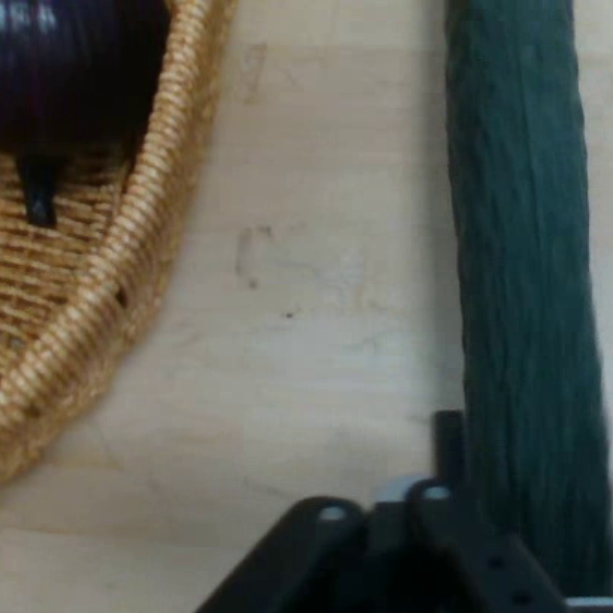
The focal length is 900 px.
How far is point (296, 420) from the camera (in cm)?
27.0
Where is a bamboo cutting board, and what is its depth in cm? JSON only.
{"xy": [322, 341], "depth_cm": 27.7}
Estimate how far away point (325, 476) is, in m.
0.26
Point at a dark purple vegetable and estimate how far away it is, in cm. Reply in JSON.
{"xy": [23, 57], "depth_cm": 22.9}
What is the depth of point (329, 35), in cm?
31.4
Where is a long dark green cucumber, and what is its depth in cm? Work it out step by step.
Pixel: (524, 222)
Opposite edges: (460, 301), (591, 292)
Span in the image = √((591 − 460)² + (301 − 292)²) = 131 px
Real span ≈ 3.0 cm
Depth = focal length × real span / span in the image = 900 × 3.0 / 131 = 20.6 cm
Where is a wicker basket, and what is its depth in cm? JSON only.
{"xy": [68, 341], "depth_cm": 20.6}
